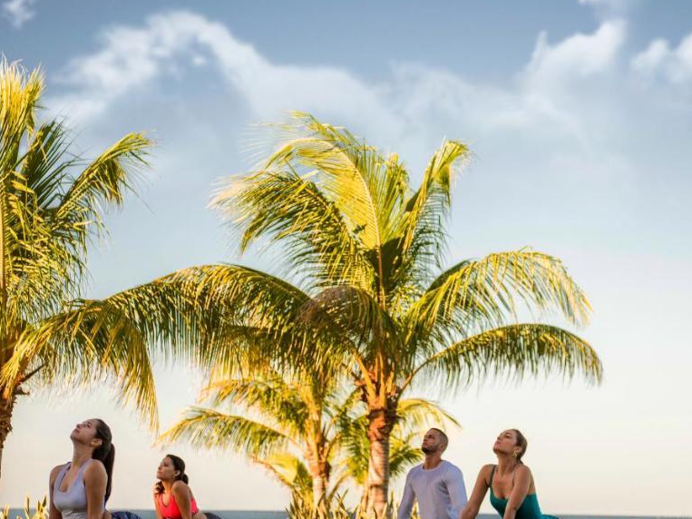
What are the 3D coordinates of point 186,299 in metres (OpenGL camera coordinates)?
(-2.47, -0.62, -15.31)

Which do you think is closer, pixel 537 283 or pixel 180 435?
pixel 537 283

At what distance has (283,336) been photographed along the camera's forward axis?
637 inches

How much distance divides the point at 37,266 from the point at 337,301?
4.75 meters

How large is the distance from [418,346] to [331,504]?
709 centimetres

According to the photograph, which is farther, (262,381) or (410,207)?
(262,381)

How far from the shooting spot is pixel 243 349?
53.7ft

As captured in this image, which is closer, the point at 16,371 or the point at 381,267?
the point at 16,371

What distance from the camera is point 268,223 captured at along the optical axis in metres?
17.1

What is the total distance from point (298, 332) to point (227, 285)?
1410 mm

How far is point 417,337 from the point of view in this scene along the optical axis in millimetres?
16615

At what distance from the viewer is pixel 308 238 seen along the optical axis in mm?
17167

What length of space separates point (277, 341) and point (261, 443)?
359 inches

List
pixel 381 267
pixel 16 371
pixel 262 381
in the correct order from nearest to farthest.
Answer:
pixel 16 371
pixel 381 267
pixel 262 381

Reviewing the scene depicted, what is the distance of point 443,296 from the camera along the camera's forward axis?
16090mm

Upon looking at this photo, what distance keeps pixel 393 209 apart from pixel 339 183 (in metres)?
1.07

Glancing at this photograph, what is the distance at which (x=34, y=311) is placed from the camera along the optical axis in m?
15.2

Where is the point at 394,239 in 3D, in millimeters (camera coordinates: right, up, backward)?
(867, 361, -17278)

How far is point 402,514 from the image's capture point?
10312mm

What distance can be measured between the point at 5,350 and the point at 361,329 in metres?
5.36

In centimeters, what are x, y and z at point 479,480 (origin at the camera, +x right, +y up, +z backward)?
(138, -227, -1016)

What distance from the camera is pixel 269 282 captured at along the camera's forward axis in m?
15.6

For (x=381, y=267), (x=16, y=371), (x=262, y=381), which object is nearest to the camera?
(x=16, y=371)
